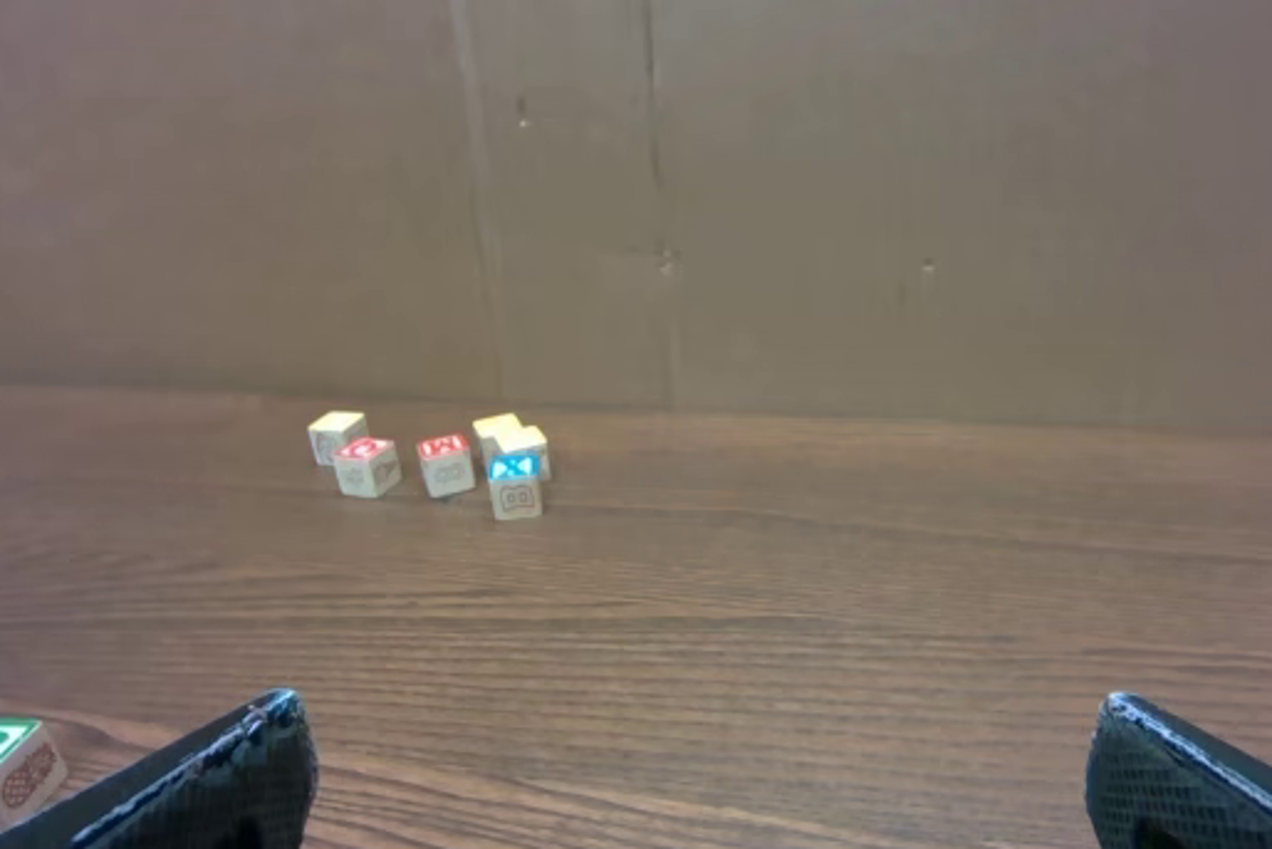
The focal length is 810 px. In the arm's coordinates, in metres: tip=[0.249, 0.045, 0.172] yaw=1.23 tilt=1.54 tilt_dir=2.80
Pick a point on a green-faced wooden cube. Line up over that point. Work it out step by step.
Green-faced wooden cube: pixel (1, 756)
Where the gripper would land: below the picture
Error right in the picture ~ -0.277 m
Error up in the picture ~ 0.150 m
Picture right, in the arm's axes = (cos(yaw), sin(yaw)) = (cos(1.23), sin(1.23)) = (0.334, 0.942)
Picture up, in the arm's axes = (-sin(yaw), cos(yaw)) = (-0.942, 0.334)
Move = error right * picture right + error up * picture up = -0.277 * (0.334, 0.942) + 0.150 * (-0.942, 0.334) = (-0.234, -0.211) m
New position = tip + move = (0.249, 0.045) + (-0.234, -0.211) = (0.015, -0.166) m
Distance to move = sqrt((-0.234)**2 + (-0.211)**2) = 0.315 m
Lined up already (within 0.02 m)? 0.315 >= 0.02, so no
